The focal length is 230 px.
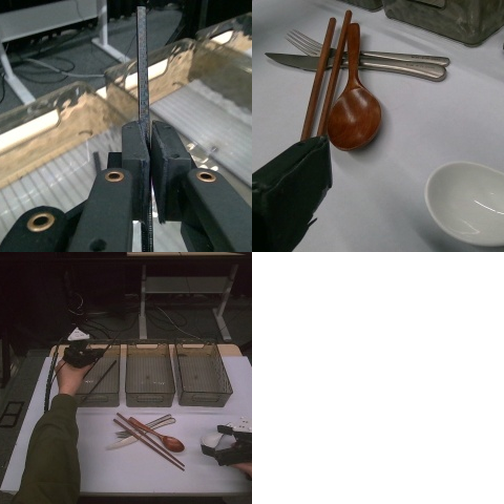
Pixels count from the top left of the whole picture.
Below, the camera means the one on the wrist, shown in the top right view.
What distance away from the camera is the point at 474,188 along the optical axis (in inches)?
4.59

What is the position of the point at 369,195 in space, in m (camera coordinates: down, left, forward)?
(0.044, 0.005, 0.145)

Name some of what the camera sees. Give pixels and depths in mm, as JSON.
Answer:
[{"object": "knife", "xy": [375, 66], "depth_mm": 229}, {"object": "white ceramic spoon", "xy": [492, 205], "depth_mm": 111}, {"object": "fork", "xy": [366, 54], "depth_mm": 245}]

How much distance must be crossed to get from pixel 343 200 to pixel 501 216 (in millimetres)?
93

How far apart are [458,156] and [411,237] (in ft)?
0.19

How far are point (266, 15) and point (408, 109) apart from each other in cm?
38.0

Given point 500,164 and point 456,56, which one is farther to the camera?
point 456,56

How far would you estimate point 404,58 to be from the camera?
0.22 metres

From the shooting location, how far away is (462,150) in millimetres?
144

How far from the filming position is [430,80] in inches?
7.81

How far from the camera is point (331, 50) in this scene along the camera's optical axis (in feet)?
0.89

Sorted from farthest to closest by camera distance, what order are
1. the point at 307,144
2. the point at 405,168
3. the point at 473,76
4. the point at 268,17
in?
the point at 268,17
the point at 473,76
the point at 405,168
the point at 307,144

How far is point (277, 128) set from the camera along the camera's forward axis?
0.707ft

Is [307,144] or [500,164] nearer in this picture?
[307,144]

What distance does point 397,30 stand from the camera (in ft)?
0.89

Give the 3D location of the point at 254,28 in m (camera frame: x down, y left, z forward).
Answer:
(-0.156, 0.195, 0.402)

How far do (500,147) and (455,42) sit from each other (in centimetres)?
13.2

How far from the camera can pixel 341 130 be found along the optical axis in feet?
0.56
